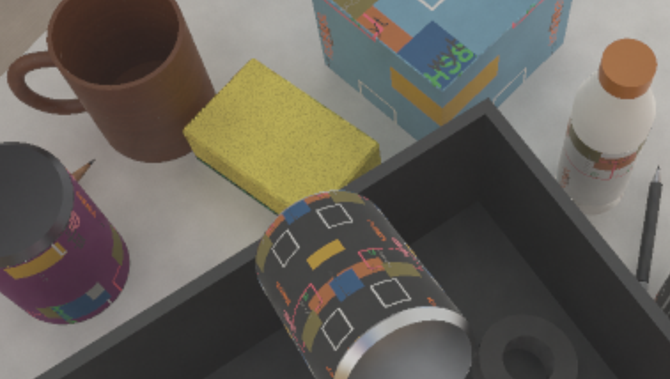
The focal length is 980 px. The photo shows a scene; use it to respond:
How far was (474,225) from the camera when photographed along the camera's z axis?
2.102 feet

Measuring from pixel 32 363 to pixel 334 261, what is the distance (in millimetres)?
260

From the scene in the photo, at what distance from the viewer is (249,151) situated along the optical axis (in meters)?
0.639

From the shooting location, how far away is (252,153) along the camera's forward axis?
638 millimetres

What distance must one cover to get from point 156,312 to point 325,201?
10.2cm

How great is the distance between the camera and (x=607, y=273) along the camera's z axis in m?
0.506

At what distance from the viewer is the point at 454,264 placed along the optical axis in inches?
24.82

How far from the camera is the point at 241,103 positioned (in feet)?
2.144

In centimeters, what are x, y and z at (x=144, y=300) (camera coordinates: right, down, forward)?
(-11.9, 7.1, 64.5)

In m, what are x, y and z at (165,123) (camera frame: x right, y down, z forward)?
(-0.104, -0.040, 0.644)

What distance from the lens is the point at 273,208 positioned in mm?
648

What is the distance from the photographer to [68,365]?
0.505 metres

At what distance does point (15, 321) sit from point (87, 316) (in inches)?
1.92

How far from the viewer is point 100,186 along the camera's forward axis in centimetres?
68.2

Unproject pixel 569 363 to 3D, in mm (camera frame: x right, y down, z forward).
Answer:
(137, 102, 560)
